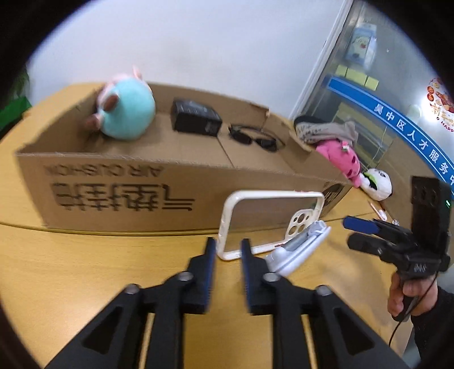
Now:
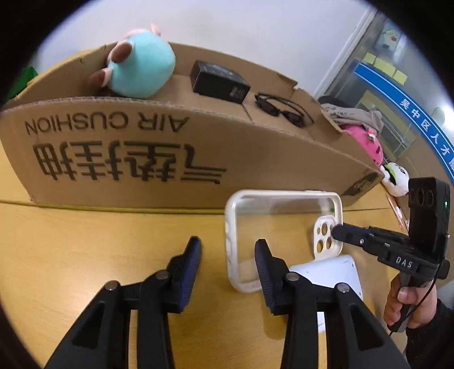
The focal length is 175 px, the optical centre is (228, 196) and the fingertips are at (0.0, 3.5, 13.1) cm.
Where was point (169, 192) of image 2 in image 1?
[154, 218]
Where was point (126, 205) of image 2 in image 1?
[123, 228]
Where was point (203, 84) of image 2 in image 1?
[180, 122]
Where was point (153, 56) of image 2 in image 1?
[136, 104]
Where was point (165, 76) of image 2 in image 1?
[148, 120]
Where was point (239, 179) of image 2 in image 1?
[207, 205]
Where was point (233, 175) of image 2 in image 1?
[202, 203]
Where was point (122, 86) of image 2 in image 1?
[113, 130]
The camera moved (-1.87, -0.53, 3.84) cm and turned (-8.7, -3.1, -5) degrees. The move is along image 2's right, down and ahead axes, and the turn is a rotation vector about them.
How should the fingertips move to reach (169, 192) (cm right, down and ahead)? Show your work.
Match in image 1: (154, 218)
Lens distortion: small
With the camera's turn undone = (154, 218) rotated by (8.7, 3.1, 5) degrees = (165, 185)
Disparity in y = 185 − 192 = -7 px, too small to triangulate
Estimated depth ≈ 11.3 cm
Right of the camera = (x − centre x) × depth / focal length = (169 − 228) × 11.3 / 175 = -3.8 cm
Down from the camera = (y − centre y) × depth / focal length = (192 − 196) × 11.3 / 175 = -0.3 cm
From the fingertips = (right, down, depth) − fingertips = (-3.8, -0.3, 11.3) − (0.0, 3.5, 13.1) = (-3.8, -3.8, -1.8) cm
Between the fingers? no
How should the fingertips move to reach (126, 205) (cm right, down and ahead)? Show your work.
Match in image 1: (123, 228)
Lens distortion: too large to triangulate
Estimated depth ≈ 11.3 cm
Right of the camera ≈ -7.5 cm
Down from the camera ≈ 0.6 cm
From the fingertips = (right, down, depth) − fingertips = (-7.5, 0.6, 11.3) − (0.0, 3.5, 13.1) = (-7.5, -2.9, -1.8) cm
Between the fingers? no
